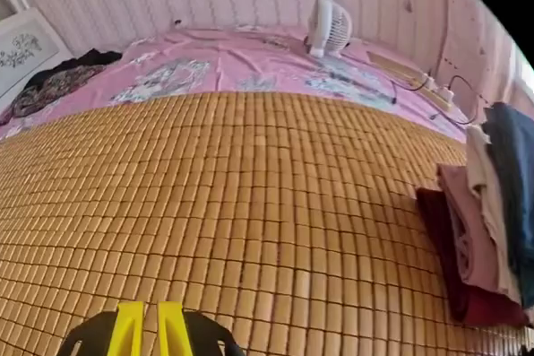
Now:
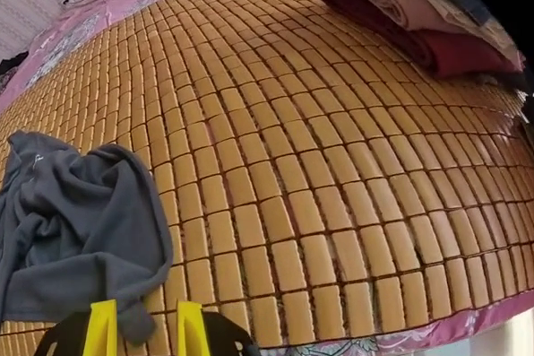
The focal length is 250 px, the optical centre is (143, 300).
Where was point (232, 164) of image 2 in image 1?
[279, 350]
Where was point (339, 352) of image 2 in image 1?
out of view
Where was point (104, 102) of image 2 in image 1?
[190, 194]
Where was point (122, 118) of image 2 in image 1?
[205, 235]
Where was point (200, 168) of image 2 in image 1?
[255, 340]
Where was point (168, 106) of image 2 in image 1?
[252, 256]
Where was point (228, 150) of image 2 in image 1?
[282, 336]
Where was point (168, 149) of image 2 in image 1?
[237, 303]
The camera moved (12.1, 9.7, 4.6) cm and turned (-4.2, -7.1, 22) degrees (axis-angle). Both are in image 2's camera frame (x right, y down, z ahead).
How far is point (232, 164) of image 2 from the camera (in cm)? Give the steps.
In image 1: (279, 350)
Lens distortion: too large to triangulate
Estimated depth ≈ 20.8 cm
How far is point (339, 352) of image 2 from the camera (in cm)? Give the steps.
In image 1: out of view, so can't triangulate
Estimated depth ≈ 16.8 cm
